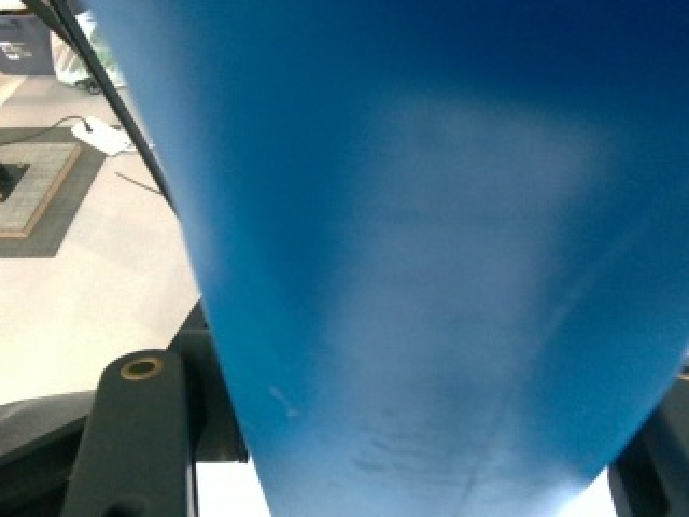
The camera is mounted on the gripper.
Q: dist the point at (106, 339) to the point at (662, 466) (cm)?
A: Roughly 120.3 centimeters in a straight line.
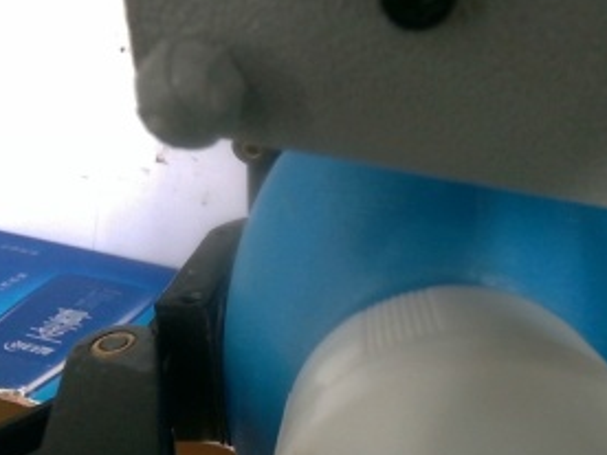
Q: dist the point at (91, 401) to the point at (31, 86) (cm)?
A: Roughly 33.8 centimeters in a straight line.
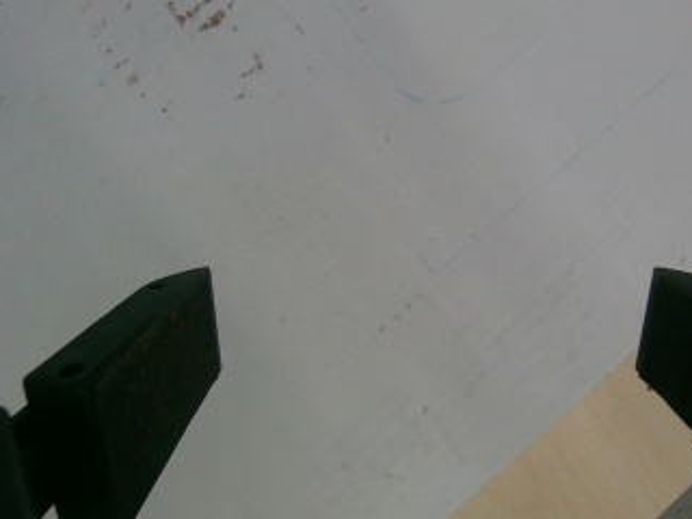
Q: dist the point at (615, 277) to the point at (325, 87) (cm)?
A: Roughly 21.3 centimeters in a straight line.
